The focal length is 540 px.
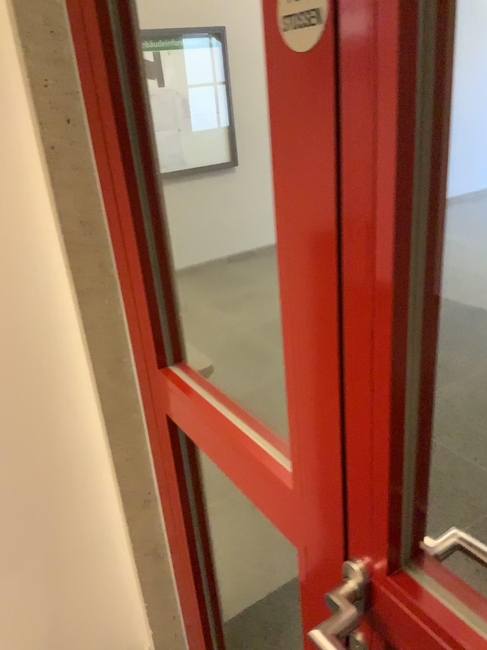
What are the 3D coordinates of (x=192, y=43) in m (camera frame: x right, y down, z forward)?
(-0.10, -0.57, 1.12)

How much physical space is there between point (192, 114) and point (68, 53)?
0.35 meters

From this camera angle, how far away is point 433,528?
214 centimetres

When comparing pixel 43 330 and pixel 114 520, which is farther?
pixel 114 520

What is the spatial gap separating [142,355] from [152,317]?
4.3 inches

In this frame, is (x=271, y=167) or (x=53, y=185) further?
(x=53, y=185)

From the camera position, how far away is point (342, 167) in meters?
0.40

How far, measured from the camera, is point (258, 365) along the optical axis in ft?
4.82

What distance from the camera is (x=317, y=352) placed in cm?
51

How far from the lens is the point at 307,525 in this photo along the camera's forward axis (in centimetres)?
65

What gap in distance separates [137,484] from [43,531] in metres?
0.27

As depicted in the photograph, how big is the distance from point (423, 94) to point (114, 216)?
0.63 meters

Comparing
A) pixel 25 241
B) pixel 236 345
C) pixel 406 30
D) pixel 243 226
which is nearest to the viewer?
pixel 406 30

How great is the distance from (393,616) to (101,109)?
0.77 meters

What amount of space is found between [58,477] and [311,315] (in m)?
0.99

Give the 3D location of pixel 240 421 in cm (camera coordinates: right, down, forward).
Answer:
(0, 15, 80)

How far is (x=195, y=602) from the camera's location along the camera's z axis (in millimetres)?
1246

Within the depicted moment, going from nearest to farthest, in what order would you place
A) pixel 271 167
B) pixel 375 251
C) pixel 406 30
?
pixel 406 30 < pixel 375 251 < pixel 271 167

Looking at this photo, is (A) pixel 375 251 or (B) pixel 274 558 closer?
(A) pixel 375 251

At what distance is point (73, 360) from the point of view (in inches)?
47.4

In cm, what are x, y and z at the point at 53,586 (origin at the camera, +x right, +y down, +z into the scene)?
(-47, 67, 135)

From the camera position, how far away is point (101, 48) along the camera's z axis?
2.59 ft

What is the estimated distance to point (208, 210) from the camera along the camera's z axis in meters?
1.28
